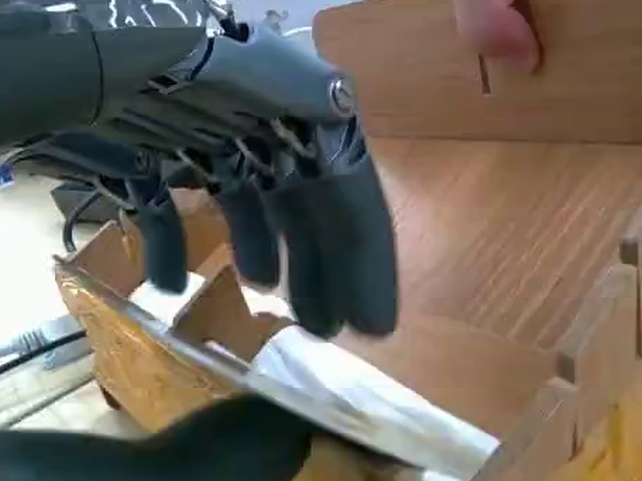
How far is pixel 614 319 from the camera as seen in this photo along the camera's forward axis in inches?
3.10

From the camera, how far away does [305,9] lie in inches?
25.51

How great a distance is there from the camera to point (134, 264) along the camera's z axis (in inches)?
8.27

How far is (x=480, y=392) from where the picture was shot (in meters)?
0.120

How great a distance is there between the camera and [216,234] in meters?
0.229

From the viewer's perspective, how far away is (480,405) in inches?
4.64

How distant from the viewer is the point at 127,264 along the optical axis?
20.9 cm
